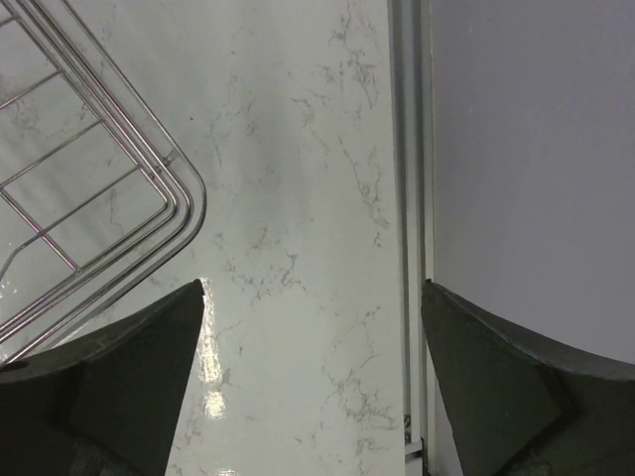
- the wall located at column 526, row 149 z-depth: 27.4 cm.
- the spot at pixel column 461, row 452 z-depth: 11.0 cm.
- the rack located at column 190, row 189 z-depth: 25.3 cm.
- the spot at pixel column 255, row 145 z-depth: 26.4 cm.
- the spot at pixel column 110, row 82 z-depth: 23.0 cm.
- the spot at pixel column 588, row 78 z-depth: 22.8 cm.
